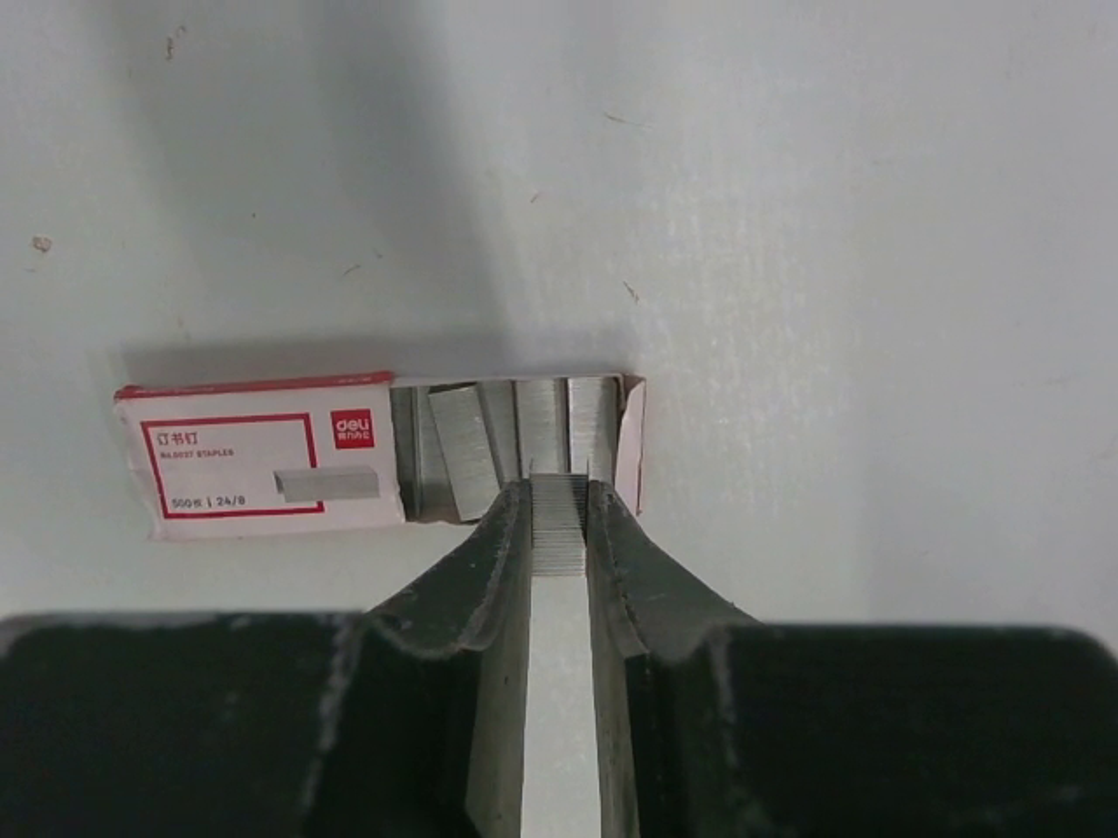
<question>Report the longest visible dimension of the red-and-white labelled box at [257, 458]. Roughly is fine.</question>
<answer>7 centimeters</answer>
<question>The red-and-white labelled box at [257, 458]: how wide? Roughly is fine.</question>
<answer>4 centimeters</answer>
<question>Depth estimate for the red-and-white labelled box at [257, 458], please. Roughly is fine.</question>
<answer>17 centimeters</answer>
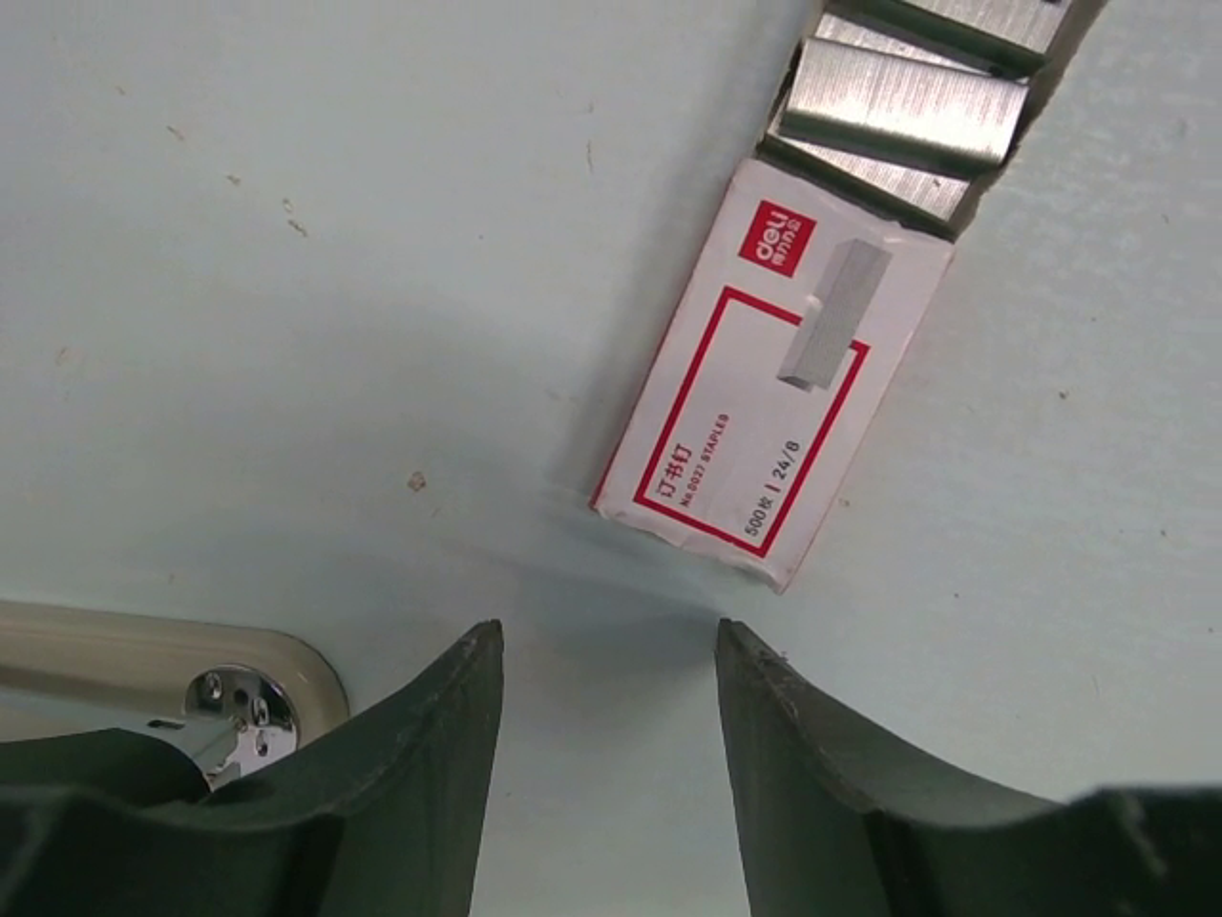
<question>Depth estimate for the red-and-white labelled box at [732, 459], please. Roughly is fine.</question>
<answer>13 centimeters</answer>
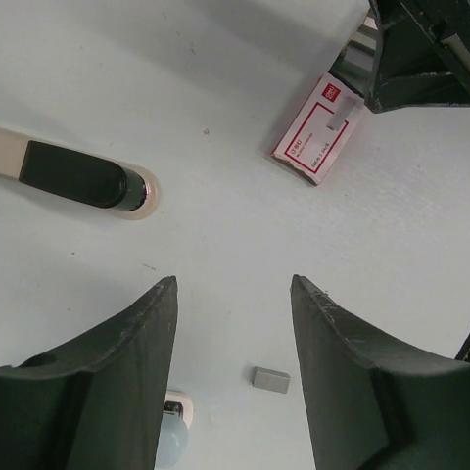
<question>Depth estimate for the red-and-white box at [331, 113], please. Roughly is fine.</question>
<answer>26 centimeters</answer>
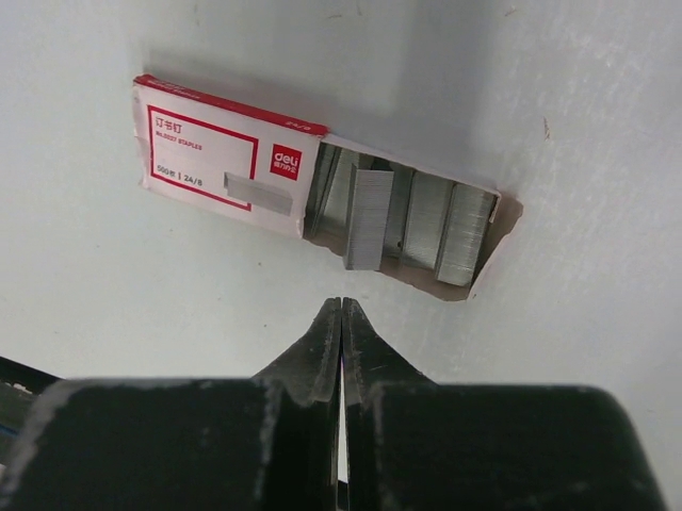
<question>Depth estimate for the red-and-white labelled box at [238, 160], please. Roughly is fine.</question>
<answer>14 centimeters</answer>
